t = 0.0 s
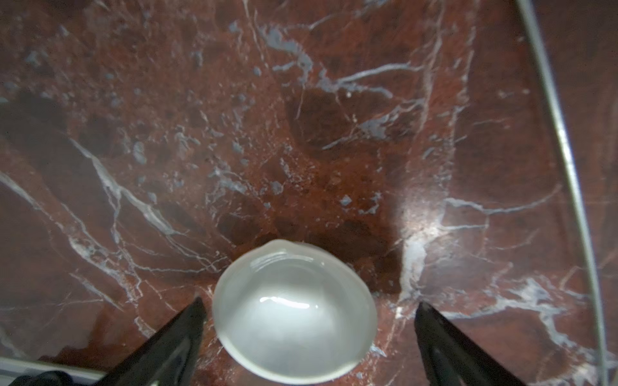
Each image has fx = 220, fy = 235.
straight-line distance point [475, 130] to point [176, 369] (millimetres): 140
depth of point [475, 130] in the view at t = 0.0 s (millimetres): 80
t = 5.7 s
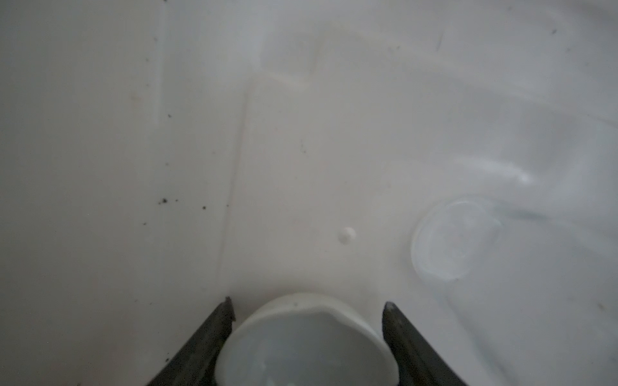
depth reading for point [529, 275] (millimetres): 98
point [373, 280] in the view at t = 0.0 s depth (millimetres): 105
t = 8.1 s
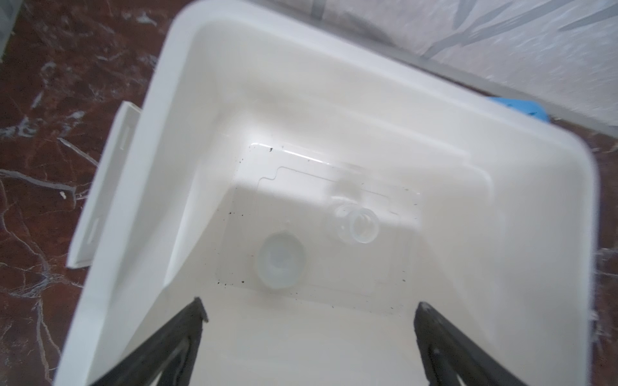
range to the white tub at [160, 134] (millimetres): 120
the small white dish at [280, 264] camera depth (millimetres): 270
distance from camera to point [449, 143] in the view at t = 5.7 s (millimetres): 81
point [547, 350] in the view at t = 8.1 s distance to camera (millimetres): 169
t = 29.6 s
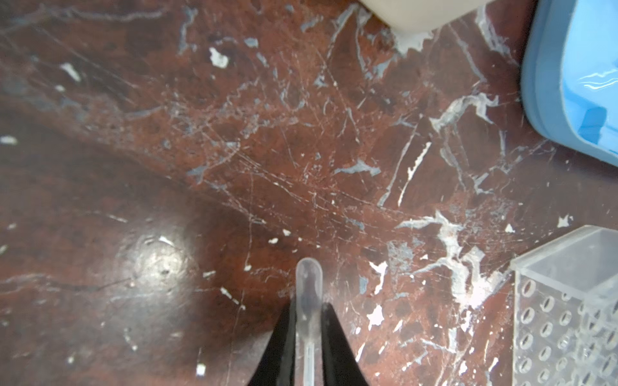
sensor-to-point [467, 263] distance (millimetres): 123
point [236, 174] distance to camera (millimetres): 82
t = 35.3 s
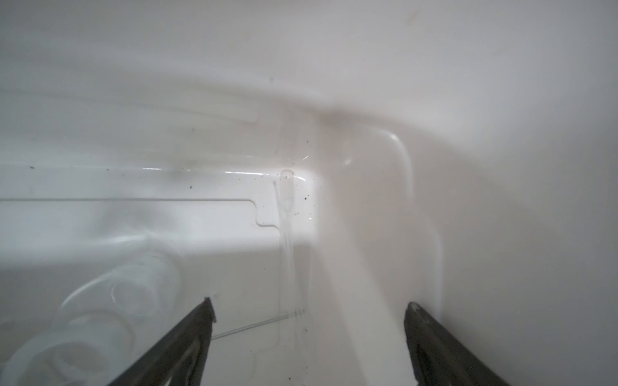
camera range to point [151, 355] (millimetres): 66
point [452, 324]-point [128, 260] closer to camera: point [452, 324]
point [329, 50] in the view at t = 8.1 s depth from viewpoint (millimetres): 138
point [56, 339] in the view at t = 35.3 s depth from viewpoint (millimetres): 134
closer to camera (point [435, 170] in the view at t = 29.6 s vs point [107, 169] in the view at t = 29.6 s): point [107, 169] in the view at t = 29.6 s
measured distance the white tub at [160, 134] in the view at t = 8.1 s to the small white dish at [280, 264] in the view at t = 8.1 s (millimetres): 194
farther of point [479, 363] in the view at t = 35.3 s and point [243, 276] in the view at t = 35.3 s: point [243, 276] in the view at t = 35.3 s
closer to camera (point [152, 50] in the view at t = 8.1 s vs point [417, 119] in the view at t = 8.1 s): point [417, 119] in the view at t = 8.1 s
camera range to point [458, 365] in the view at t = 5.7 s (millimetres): 114
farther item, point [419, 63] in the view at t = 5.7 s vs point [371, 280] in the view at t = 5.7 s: point [371, 280] in the view at t = 5.7 s
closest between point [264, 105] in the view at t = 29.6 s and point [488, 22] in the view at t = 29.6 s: point [264, 105] in the view at t = 29.6 s
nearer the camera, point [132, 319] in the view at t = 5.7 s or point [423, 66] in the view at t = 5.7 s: point [423, 66] in the view at t = 5.7 s
